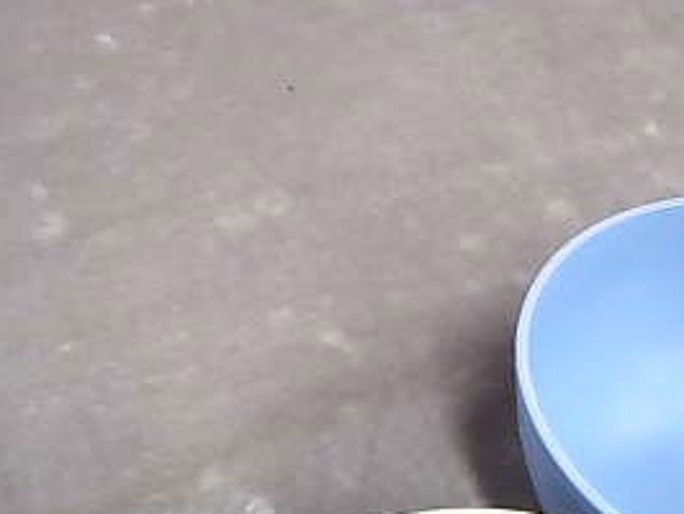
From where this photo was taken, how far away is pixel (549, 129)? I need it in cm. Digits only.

51.8

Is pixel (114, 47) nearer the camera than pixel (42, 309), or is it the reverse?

pixel (42, 309)

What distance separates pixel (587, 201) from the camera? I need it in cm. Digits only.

48.2

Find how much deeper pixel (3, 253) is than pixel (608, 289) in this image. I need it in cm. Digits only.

8.5

